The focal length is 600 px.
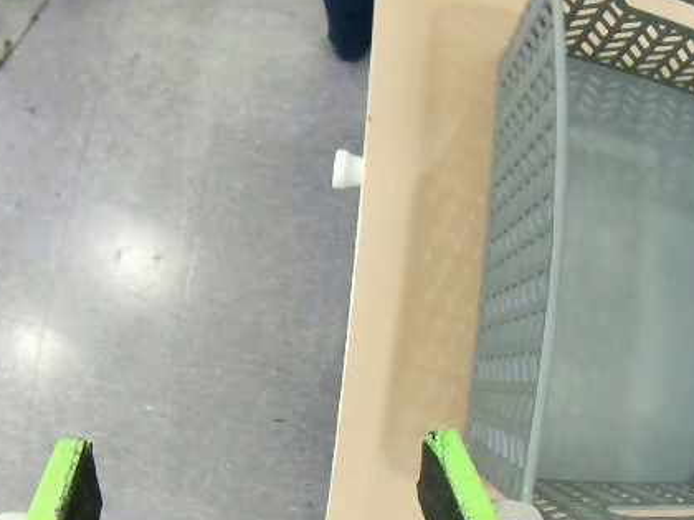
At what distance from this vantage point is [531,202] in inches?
10.89

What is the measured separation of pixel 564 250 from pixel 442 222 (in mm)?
82

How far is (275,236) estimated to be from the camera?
117.3cm

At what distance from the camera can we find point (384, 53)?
0.383 meters

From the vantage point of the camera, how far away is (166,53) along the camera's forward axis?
1.235 m

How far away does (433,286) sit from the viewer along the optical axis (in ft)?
1.173

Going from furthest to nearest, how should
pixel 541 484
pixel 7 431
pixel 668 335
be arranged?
pixel 7 431 → pixel 668 335 → pixel 541 484

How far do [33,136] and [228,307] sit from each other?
593 mm

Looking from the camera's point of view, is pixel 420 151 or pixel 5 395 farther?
pixel 5 395

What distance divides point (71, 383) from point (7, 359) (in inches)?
6.26

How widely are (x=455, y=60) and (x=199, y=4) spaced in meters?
1.069

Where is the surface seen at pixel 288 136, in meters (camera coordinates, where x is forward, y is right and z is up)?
(1.214, -0.118, 0.256)

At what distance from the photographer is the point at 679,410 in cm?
35.5

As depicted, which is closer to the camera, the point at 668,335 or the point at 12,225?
the point at 668,335

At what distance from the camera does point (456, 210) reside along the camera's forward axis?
36.7cm

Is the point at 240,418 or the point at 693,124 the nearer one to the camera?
the point at 693,124

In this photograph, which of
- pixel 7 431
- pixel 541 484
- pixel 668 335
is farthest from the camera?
pixel 7 431

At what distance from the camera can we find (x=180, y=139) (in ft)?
3.937

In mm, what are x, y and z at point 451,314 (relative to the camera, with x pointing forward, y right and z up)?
(356, 63, -32)

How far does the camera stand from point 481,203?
37.0cm

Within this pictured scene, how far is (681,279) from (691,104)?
0.449 feet

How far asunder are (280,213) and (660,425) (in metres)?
0.920

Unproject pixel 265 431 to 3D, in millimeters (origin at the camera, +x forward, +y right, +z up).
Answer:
(1103, -153, -327)
